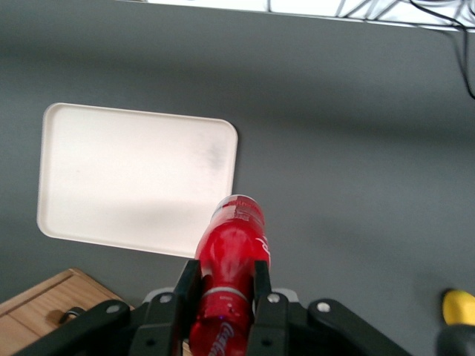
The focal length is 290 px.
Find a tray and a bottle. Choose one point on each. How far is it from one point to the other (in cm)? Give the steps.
Tray: pixel (111, 178), depth ~ 55.9 cm
Bottle: pixel (231, 256), depth ~ 14.9 cm
Offset in the image plane ~ 25.2 cm
Depth offset = 55.9 - 14.9 = 41.0 cm
Total distance = sqrt(offset in the image plane**2 + depth offset**2) = sqrt(25.2**2 + 41.0**2) = 48.1 cm
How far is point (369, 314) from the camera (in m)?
0.54
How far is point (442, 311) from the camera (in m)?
0.53
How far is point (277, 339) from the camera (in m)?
0.08
